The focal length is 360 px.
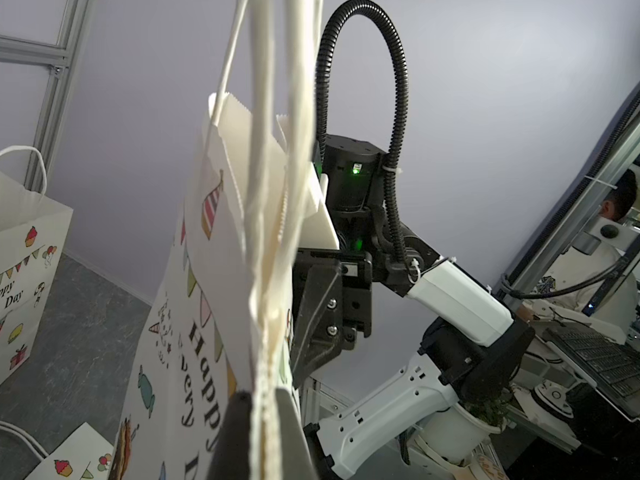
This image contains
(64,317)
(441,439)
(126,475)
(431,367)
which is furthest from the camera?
(441,439)

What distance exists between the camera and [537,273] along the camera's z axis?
0.77 meters

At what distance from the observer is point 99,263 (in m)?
0.80

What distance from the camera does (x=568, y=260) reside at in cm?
76.5

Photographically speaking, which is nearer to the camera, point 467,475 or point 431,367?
point 431,367

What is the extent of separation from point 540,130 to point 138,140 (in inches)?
30.40

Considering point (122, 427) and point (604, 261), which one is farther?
point (604, 261)

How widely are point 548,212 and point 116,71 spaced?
88.5 cm

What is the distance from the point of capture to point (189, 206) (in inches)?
5.79

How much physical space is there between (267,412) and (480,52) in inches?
29.32

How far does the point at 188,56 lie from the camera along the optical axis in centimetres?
67.4

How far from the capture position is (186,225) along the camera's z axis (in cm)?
14.7

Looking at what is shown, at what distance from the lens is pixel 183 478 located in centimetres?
10.5

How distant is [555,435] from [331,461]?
1.03m

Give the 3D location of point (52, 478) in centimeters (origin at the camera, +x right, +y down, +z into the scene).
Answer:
(-34.6, 28.9, 44.1)

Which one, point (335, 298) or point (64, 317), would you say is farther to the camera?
point (64, 317)

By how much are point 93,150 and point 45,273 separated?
0.37 m

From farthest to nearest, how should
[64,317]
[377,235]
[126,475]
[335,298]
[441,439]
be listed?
[441,439] > [64,317] > [377,235] > [335,298] > [126,475]

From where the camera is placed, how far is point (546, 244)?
0.76m

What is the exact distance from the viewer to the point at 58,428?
490 mm

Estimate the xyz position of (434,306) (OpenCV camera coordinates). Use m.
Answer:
(0.123, 0.068, 0.457)

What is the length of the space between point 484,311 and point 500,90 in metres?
0.40

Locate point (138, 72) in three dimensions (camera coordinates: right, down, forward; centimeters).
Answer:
(-38.0, -32.9, 68.4)
